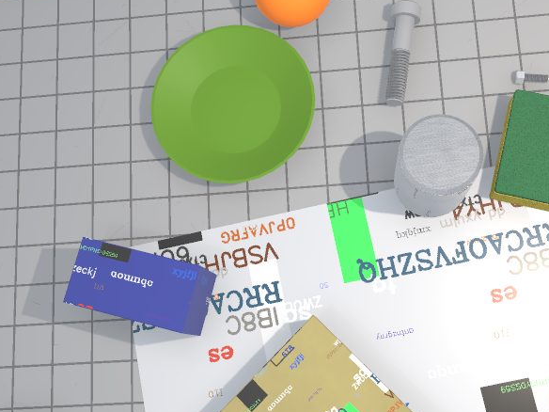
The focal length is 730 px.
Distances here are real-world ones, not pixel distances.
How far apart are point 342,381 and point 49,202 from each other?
1.209 feet

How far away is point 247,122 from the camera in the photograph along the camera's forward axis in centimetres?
77.6

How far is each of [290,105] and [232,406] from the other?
312 millimetres

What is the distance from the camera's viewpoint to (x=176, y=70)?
2.569 ft

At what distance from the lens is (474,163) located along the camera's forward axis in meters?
0.63

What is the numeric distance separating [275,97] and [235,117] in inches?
1.89

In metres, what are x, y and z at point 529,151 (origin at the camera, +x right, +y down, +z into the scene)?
(0.247, -0.052, 0.701)

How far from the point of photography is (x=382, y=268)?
73.1 centimetres

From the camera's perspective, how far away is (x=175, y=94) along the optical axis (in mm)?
784

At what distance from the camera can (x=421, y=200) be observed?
670mm

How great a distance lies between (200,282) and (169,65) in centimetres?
24.3

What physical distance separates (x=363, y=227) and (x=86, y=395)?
0.33 m

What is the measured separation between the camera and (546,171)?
69.6 centimetres

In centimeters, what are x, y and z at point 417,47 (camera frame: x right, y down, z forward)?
(15.3, -16.9, 77.4)

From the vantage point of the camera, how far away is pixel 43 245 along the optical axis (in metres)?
0.78

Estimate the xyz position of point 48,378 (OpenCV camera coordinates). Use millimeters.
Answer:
(-232, 177, 750)

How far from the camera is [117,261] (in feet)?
2.25
